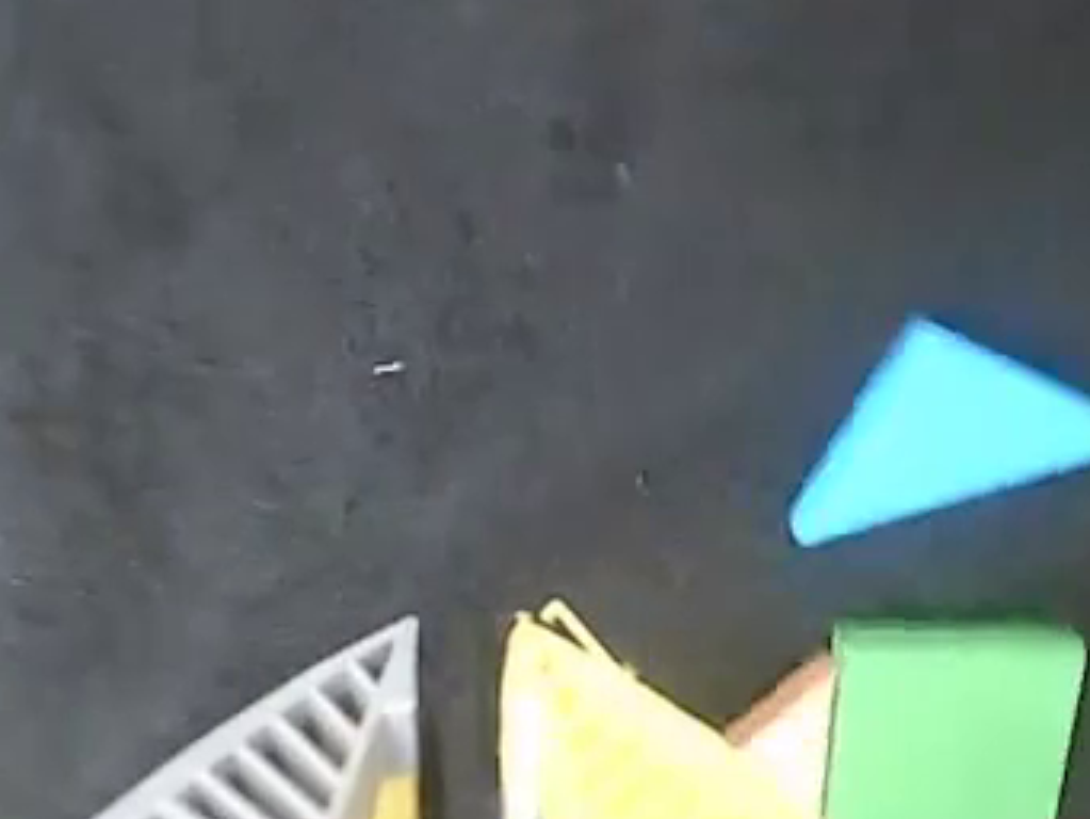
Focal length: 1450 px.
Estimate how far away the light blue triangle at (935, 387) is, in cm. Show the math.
Actual span ≈ 2.6 cm
Opposite edges: (915, 317), (969, 501)
Span in the image = sqrt((969 - 915)^2 + (501 - 317)^2) = 192 px
Distance = focal length * actual span / span in the image = 1450 * 2.6 / 192 = 19.6 cm
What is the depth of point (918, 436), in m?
0.193
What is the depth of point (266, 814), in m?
0.103
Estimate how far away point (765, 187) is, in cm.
18.7
